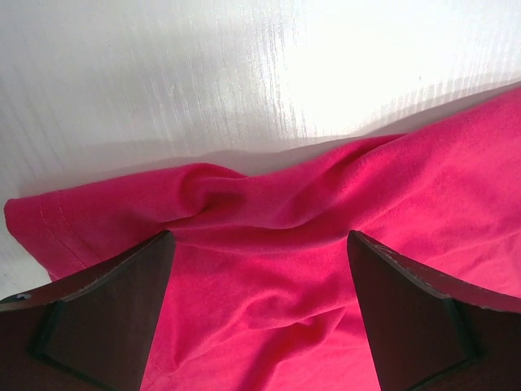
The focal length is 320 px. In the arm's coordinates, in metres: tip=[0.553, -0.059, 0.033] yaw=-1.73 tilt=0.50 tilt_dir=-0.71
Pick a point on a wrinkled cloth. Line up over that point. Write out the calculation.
Wrinkled cloth: pixel (269, 269)
Spot straight below the gripper: (249, 238)
Error right in the image ≈ 0.012 m
Error up in the image ≈ -0.023 m
Image right, in the arm's axes = (cos(yaw), sin(yaw)) = (cos(-1.73), sin(-1.73)) = (-0.159, -0.987)
Image up, in the arm's axes = (-sin(yaw), cos(yaw)) = (0.987, -0.159)
Move = error right × image right + error up × image up = 0.012 × (-0.159, -0.987) + (-0.023) × (0.987, -0.159) = (-0.025, -0.008) m
New position = tip + move = (0.553, -0.059) + (-0.025, -0.008) = (0.528, -0.067) m
Distance to move = √((-0.025)² + (-0.008)²) = 0.026 m
Lined up before moving (within 0.02 m)? 0.026 ≥ 0.02, so no
